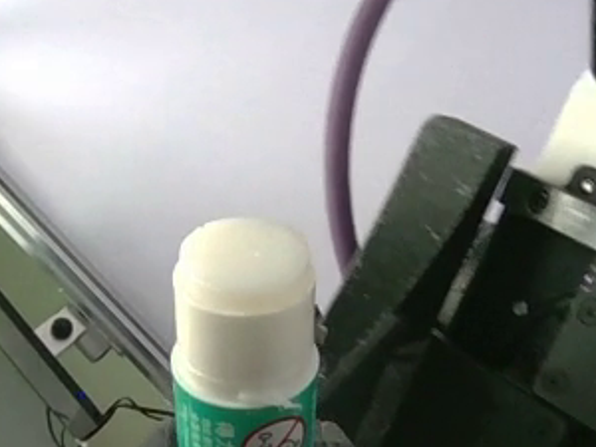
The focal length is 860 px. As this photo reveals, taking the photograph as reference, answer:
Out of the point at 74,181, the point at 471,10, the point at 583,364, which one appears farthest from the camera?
the point at 74,181

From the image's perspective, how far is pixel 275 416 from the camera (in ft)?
0.358

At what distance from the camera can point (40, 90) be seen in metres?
0.871

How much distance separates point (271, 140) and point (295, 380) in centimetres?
70.6

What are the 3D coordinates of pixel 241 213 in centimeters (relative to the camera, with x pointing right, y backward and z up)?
(-5.6, -84.2, 0.8)

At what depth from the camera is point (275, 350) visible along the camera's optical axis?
10.4 cm

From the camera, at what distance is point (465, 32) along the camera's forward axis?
28.02 inches

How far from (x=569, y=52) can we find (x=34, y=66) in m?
0.501

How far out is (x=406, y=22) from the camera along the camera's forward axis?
0.724 m

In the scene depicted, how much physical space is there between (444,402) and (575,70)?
54.0 centimetres

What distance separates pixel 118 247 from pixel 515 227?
0.727 metres

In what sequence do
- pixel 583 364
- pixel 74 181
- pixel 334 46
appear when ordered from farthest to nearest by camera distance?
pixel 74 181, pixel 334 46, pixel 583 364

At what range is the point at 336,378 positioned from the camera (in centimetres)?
18.5

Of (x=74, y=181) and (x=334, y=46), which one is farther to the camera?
(x=74, y=181)

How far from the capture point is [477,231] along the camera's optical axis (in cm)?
20.1

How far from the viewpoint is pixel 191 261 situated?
10.3cm

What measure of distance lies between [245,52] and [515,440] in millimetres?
632

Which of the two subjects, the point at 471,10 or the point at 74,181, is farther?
the point at 74,181

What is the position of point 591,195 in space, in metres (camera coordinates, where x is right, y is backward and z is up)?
(0.067, -0.205, 0.006)

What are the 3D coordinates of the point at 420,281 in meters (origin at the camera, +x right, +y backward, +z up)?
(0.027, -0.194, -0.013)

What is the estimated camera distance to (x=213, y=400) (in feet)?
0.351

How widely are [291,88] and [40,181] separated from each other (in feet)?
0.984
